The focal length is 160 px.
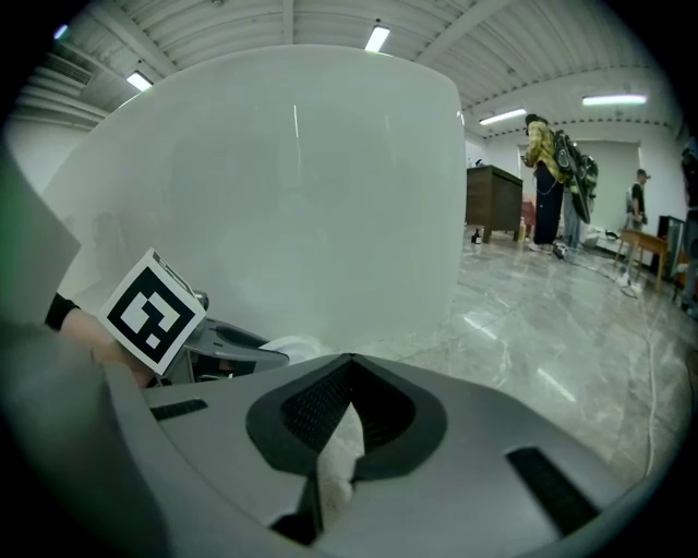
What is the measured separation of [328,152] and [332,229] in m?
0.115

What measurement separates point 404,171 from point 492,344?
0.391m

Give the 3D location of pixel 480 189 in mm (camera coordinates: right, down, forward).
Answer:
(1212, -817, 1191)

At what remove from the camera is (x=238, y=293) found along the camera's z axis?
236 mm

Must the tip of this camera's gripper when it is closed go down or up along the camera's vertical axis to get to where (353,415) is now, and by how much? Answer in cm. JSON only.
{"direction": "down", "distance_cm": 15.9}

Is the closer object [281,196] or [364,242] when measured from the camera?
[281,196]

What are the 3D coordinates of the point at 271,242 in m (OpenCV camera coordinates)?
(-0.117, -0.050, 0.226)

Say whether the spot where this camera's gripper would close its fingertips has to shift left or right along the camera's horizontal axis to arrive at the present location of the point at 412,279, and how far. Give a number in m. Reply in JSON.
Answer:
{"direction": "right", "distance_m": 0.129}

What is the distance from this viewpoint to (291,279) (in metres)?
0.253

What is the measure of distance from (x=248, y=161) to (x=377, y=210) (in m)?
0.205

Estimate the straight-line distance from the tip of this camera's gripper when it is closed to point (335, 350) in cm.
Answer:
23.8

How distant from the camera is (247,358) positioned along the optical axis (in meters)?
0.139

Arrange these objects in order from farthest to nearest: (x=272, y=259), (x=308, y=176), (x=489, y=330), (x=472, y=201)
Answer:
1. (x=472, y=201)
2. (x=489, y=330)
3. (x=272, y=259)
4. (x=308, y=176)

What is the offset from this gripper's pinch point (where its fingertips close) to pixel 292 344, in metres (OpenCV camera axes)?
(-0.073, 0.043, 0.106)

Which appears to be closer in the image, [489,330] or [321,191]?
[321,191]

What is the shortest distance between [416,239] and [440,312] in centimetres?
20.0

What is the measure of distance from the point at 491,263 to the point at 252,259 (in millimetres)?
1093

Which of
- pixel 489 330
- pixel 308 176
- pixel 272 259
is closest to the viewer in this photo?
pixel 308 176

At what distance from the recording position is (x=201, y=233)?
19.1 cm

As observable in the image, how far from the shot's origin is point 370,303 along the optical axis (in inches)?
11.96

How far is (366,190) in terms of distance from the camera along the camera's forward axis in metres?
0.234

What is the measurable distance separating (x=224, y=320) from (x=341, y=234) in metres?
0.253

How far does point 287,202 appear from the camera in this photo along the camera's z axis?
0.699 feet

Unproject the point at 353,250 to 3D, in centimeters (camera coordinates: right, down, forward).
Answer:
(0.6, -4.2, 26.2)

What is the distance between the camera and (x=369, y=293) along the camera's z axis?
296 mm

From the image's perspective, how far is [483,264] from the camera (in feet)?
2.467

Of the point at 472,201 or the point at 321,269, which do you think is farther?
the point at 472,201
